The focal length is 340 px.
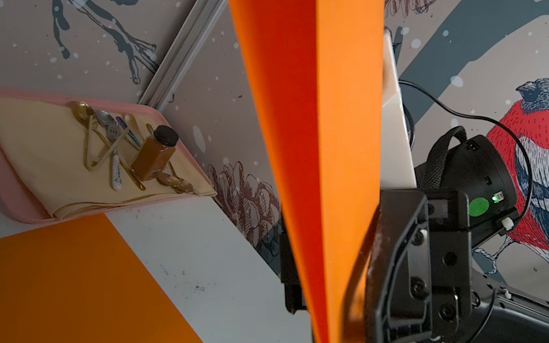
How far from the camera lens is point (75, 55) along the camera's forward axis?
0.740m

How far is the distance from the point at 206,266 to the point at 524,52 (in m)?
0.686

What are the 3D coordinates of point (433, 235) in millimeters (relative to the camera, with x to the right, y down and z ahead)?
(79, 30, 155)

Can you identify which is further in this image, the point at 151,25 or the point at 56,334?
the point at 151,25

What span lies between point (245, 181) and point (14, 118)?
0.421m

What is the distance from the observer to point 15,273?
48.4 cm

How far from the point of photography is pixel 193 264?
657 mm

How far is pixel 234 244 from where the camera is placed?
75.8 cm

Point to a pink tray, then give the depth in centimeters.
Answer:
[3, 161], 58.2 centimeters

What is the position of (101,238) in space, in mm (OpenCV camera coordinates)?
(-267, 101, 589)

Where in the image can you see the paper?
(312, 99)

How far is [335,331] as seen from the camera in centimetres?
8.7

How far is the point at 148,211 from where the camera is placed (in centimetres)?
68.5

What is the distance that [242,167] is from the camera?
2.775 ft

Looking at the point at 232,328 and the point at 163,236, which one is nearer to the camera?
the point at 232,328

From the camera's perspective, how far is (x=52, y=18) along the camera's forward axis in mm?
668

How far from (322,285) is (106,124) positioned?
0.773 metres

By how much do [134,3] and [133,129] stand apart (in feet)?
0.780

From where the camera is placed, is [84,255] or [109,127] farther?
[109,127]
